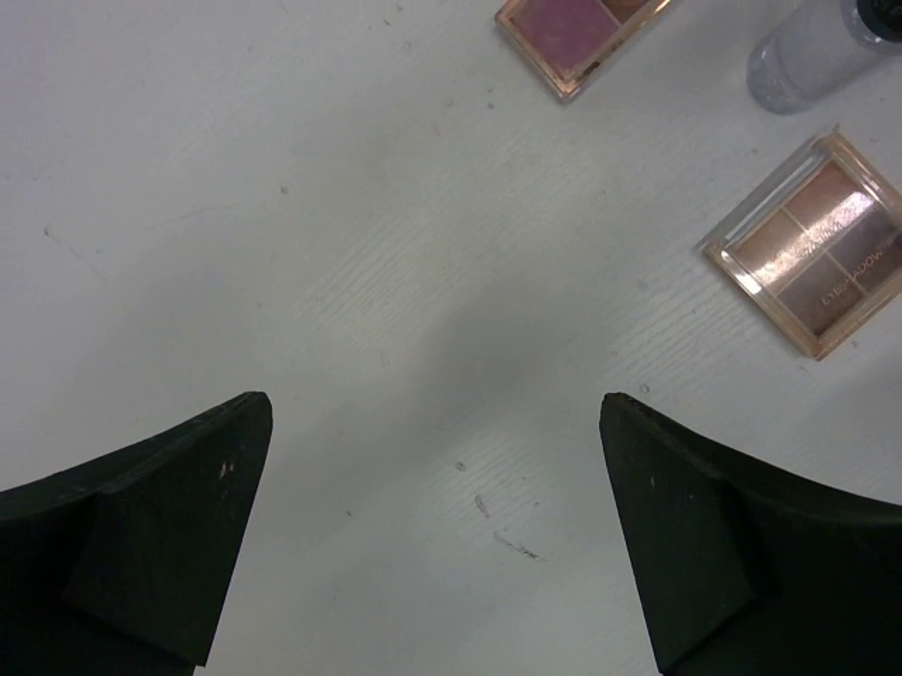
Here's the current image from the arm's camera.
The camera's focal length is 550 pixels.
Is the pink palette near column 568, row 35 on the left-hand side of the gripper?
No.
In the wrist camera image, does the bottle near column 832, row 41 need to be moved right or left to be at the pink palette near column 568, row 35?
Left.
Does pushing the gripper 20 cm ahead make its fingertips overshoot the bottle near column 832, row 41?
Yes.
